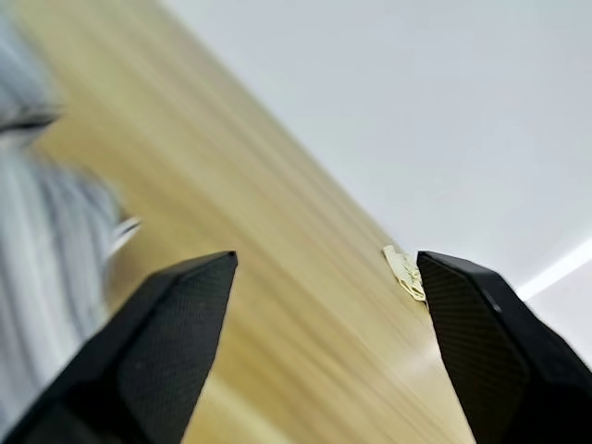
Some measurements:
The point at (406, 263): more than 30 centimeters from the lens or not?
yes
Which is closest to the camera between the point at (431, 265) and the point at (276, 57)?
the point at (431, 265)
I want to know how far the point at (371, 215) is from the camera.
70.4 centimeters
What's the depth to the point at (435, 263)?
8.5 centimeters
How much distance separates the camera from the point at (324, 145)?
64.3 centimeters
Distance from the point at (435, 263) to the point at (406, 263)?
61.7 centimeters
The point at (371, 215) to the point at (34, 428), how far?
70.2 centimeters
